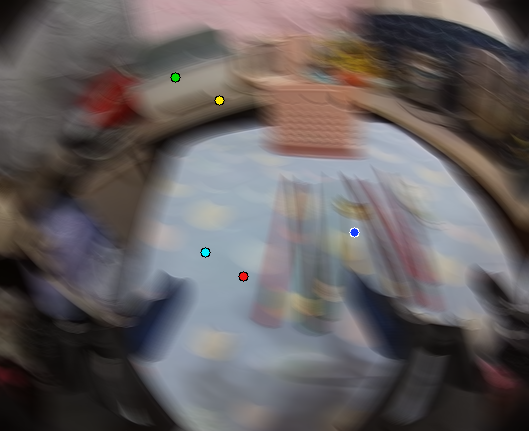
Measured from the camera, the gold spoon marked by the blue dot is 259 millimeters away.
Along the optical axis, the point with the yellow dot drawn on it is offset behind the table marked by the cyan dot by 374 millimeters.
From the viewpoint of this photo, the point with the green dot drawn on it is 523 millimeters away.
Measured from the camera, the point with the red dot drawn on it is 234 millimeters away.
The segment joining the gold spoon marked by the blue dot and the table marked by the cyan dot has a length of 204 millimeters.
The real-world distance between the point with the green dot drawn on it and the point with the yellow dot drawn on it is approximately 186 millimeters.
